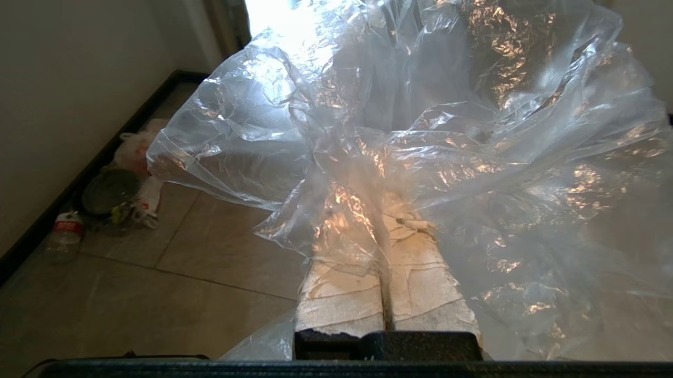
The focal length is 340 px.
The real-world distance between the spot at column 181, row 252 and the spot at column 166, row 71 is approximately 31 inches.
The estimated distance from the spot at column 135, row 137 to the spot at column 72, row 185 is 9 inches.
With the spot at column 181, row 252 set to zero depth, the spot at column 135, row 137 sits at 5 inches.
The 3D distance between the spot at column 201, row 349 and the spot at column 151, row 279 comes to 9 inches.
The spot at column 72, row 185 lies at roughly 39 inches from the camera.
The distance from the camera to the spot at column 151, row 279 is 33 inches.
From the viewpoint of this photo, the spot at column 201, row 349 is 28 inches away.
